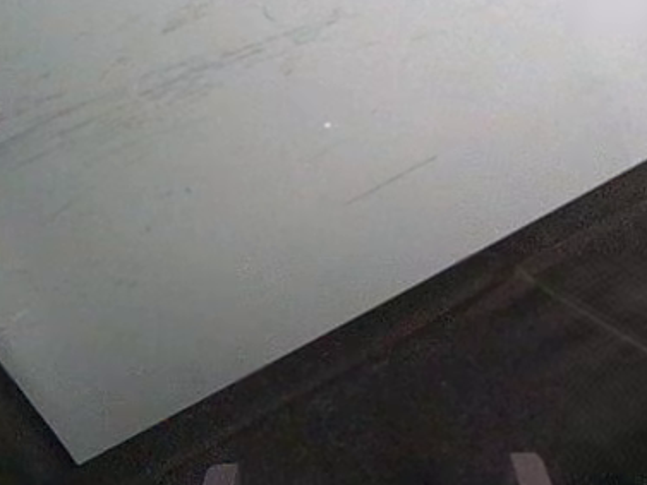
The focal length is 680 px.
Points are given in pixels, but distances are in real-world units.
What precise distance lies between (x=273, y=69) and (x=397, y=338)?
1.213 ft

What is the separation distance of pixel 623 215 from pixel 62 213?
0.514 metres

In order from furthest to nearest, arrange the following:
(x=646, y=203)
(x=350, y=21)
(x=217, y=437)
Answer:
1. (x=350, y=21)
2. (x=646, y=203)
3. (x=217, y=437)

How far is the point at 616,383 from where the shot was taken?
326 mm

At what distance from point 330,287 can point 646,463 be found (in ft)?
1.718

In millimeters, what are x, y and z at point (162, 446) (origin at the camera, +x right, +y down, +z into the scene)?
(-98, 124, 421)

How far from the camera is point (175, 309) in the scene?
29.36 inches

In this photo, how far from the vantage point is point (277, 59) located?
0.682 metres

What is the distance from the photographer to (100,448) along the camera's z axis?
0.775m

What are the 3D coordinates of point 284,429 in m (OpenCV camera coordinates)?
(-0.022, 0.105, 0.388)

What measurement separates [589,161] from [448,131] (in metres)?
0.211

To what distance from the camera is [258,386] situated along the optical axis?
43.1 centimetres

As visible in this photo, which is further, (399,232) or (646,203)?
(399,232)

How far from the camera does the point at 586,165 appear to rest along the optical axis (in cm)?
84.5

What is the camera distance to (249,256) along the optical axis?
74.9 cm

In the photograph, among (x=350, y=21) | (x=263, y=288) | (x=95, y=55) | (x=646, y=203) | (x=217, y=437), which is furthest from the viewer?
(x=263, y=288)

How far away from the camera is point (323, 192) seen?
74.8 centimetres

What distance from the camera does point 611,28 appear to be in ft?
2.585

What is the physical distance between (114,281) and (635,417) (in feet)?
1.793

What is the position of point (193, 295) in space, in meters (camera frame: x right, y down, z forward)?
(-0.142, 0.057, 0.746)

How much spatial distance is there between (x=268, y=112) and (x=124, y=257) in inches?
8.36

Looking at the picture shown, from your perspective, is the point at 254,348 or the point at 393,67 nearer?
the point at 393,67

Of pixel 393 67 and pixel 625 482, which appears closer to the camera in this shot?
pixel 625 482
